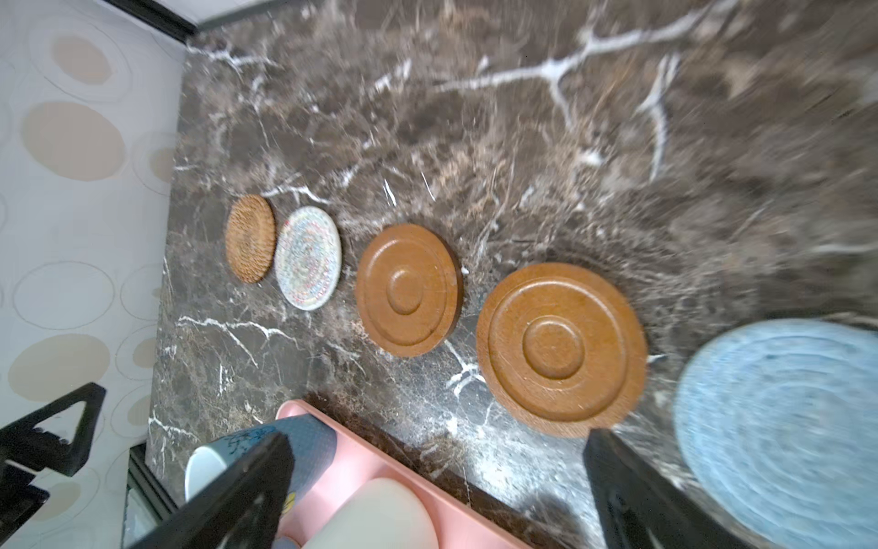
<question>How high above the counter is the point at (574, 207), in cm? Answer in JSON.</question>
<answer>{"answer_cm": 0.0}</answer>
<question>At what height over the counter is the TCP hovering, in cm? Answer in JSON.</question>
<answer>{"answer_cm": 14.8}</answer>
